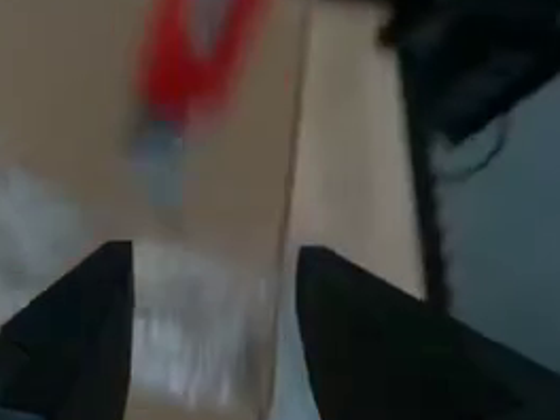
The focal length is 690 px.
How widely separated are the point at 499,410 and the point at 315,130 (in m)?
0.501

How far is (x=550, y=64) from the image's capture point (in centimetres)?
72.6

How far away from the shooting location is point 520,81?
74.5cm

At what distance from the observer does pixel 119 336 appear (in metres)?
0.088

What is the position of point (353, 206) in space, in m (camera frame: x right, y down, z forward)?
(0.052, -0.003, 0.542)

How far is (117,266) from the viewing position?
3.76 inches

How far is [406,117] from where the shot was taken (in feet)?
1.955

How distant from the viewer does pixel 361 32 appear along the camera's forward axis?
2.047ft

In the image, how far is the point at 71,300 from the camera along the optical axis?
82 mm

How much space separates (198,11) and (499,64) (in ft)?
1.945

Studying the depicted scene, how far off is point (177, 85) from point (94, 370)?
4.75 inches

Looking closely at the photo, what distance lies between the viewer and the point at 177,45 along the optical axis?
0.178 metres

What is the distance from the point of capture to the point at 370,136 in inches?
22.70

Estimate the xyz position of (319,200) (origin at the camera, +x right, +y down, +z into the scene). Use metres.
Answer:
(0.027, -0.008, 0.532)

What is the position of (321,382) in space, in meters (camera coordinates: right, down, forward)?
(0.005, 0.023, 0.099)
